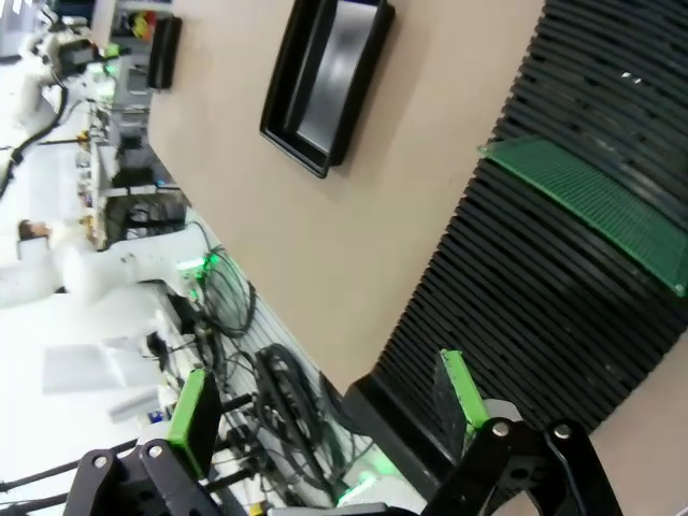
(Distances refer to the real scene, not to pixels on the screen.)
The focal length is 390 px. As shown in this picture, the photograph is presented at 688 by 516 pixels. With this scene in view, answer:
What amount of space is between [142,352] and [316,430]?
0.778 metres

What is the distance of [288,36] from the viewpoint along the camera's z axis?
37.8 centimetres

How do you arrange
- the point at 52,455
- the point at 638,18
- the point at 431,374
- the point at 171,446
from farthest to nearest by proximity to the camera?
the point at 52,455
the point at 431,374
the point at 638,18
the point at 171,446

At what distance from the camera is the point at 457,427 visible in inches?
4.30

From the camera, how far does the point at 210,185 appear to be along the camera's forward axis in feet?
2.051

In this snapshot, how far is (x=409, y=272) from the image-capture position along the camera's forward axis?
1.130 feet

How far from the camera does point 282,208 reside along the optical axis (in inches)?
18.76

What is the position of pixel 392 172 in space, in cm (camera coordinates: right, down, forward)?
(4.3, -8.4, 34.1)

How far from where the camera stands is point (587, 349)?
217mm

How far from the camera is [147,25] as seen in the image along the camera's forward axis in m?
3.035

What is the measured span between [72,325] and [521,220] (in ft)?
10.482

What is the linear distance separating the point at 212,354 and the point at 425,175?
93.7 centimetres

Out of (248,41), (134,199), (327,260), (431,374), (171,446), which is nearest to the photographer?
(171,446)

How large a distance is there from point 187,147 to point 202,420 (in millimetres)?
689

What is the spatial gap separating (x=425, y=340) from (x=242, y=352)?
70.8cm

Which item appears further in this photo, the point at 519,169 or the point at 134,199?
the point at 134,199

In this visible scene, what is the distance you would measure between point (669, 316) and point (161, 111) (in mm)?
959

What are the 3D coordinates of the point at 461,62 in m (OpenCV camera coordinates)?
(0.092, -0.161, 0.270)

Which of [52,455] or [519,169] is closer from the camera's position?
[519,169]

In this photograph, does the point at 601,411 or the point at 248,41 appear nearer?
the point at 601,411

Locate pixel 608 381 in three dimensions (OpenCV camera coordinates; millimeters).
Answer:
(171, 74, 205)

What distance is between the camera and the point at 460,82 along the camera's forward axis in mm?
274

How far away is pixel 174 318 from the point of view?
1162 mm
